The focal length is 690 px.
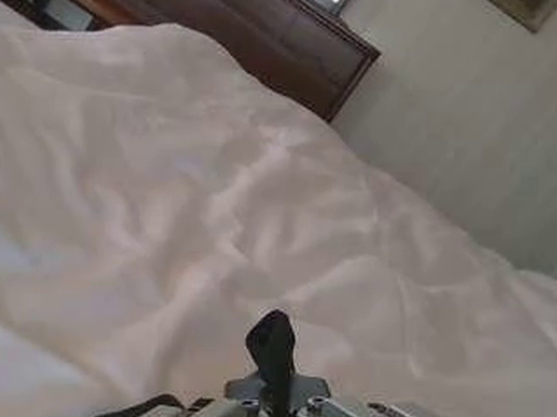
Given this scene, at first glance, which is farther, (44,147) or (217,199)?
(217,199)

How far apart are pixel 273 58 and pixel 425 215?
185.6cm

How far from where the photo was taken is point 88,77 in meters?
0.632

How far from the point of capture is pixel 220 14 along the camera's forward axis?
9.855 feet

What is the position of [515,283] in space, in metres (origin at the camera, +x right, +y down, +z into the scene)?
(0.468, 0.150, 1.391)

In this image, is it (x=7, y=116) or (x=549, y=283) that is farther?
(x=549, y=283)

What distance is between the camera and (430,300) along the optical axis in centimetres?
76.5

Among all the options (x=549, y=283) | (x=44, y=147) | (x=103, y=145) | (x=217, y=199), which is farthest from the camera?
(x=549, y=283)

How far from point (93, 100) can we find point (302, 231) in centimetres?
24.3

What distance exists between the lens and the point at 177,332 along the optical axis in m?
0.362

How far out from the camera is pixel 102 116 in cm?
57.5

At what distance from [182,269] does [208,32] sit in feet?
8.910

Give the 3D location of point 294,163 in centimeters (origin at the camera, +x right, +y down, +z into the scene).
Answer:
(2.0, -6.1, 95.1)

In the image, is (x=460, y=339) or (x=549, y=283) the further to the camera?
(x=549, y=283)

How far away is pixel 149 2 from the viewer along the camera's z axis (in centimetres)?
299.3

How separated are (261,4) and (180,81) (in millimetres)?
2189

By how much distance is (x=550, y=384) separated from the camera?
781 millimetres

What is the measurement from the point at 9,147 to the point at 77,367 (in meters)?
0.159

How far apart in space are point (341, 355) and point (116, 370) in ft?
0.649

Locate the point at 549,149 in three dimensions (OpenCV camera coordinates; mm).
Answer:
(1367, -298, 3596)

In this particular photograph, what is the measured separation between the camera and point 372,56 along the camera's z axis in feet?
9.981

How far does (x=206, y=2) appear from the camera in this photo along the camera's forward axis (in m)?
2.989

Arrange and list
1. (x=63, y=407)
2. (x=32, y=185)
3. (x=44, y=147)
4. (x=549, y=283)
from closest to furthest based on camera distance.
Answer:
(x=63, y=407)
(x=32, y=185)
(x=44, y=147)
(x=549, y=283)
